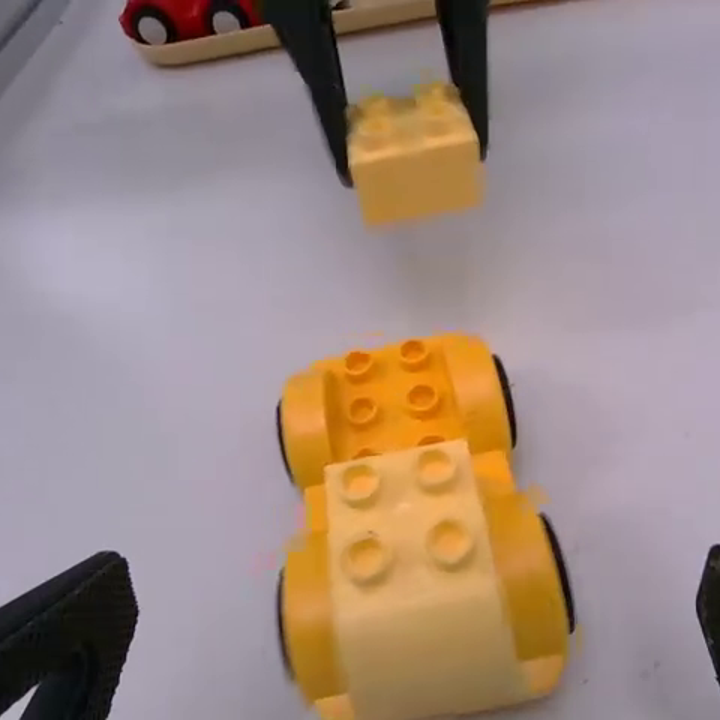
- Suppose a pointer is wrongly resting on the pale yellow plastic block at x=423, y=630 instead of the car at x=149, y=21. To fix it, should it slide left or right in the picture?
= left
- Asked which side of the car the pale yellow plastic block at x=423, y=630 is on, which answer would be a lie, right or left?
= left
- For which would a laser rangefinder at the camera measure a shorter light flight time: the car or the pale yellow plastic block at x=423, y=630?
= the pale yellow plastic block
- Using a heat-style depth colormap where near is light and far is dark, would the car or the pale yellow plastic block at x=423, y=630 be the lighter patch? Answer the pale yellow plastic block at x=423, y=630 or the car.
= the pale yellow plastic block
